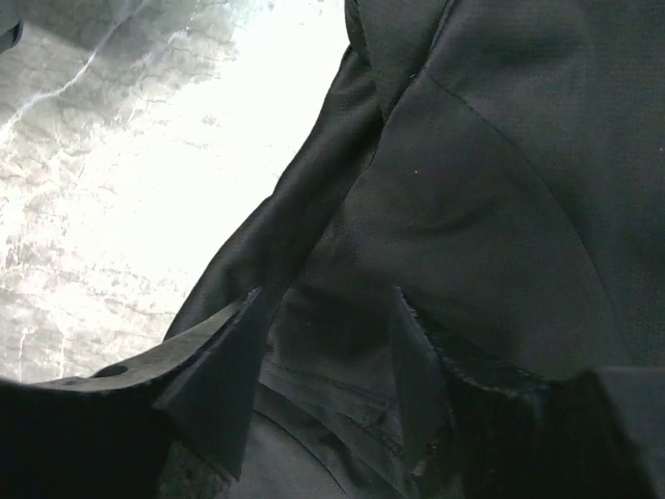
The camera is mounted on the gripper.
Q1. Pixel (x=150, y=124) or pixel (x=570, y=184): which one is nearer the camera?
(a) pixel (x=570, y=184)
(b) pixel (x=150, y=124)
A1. (a)

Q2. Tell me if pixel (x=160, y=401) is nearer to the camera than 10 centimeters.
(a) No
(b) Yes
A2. (b)

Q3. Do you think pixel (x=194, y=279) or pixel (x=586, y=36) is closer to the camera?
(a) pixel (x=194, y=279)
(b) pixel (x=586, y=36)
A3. (b)

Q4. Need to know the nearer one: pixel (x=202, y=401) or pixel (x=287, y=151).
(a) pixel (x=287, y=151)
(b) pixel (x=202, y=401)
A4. (b)

